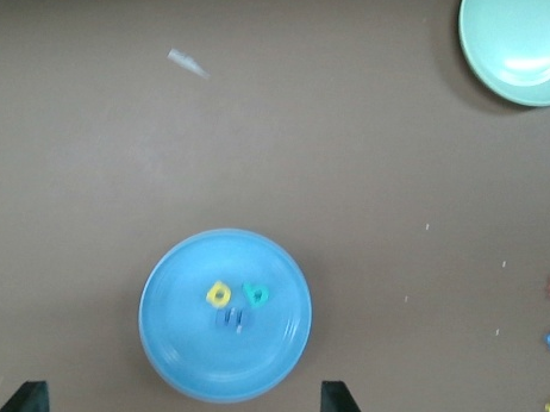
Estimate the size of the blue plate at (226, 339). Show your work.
Actual span ≈ 19.8 cm
Edge pixels: (139, 315), (311, 315)
Span in pixels = 311 - 139 = 172 px
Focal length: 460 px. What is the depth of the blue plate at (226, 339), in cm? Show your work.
Distance = focal length × actual span / span in pixels = 460 × 19.8 / 172 = 53.0 cm
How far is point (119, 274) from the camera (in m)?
0.54
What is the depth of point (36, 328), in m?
0.54
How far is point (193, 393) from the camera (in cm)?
52.8
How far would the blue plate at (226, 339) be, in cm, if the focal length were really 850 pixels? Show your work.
Distance = focal length × actual span / span in pixels = 850 × 19.8 / 172 = 97.8 cm
